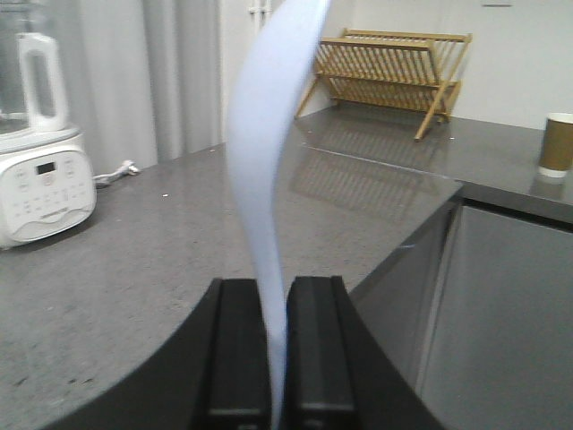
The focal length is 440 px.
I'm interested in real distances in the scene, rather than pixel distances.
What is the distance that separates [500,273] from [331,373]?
108.0 cm

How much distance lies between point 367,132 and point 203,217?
709 millimetres

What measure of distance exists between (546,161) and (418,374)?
654 millimetres

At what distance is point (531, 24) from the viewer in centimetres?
132.9

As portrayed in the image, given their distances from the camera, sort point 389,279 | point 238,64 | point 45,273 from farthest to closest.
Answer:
point 238,64
point 389,279
point 45,273

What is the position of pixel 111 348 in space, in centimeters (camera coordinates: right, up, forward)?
(-19.2, -17.9, 52.4)

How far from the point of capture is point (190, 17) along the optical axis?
108.7 centimetres

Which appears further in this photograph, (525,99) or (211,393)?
(525,99)

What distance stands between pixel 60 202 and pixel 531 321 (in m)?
1.012

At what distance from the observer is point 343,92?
157.4 centimetres

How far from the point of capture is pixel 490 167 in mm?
1076

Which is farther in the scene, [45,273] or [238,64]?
[238,64]

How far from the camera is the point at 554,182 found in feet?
3.250

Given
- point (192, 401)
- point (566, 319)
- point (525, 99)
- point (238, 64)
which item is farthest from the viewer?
point (525, 99)

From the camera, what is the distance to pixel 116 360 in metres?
0.506

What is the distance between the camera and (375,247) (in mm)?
747

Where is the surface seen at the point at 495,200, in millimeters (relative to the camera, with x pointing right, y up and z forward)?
(479, -10, 969)

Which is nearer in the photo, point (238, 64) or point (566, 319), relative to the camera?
point (566, 319)

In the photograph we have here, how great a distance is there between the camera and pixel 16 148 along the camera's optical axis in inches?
26.02

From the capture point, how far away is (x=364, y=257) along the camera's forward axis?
0.720 metres

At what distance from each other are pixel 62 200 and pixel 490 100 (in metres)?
1.325

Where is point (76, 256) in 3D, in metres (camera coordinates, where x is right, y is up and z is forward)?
(-0.313, -0.096, 0.702)

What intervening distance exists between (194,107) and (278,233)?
549mm
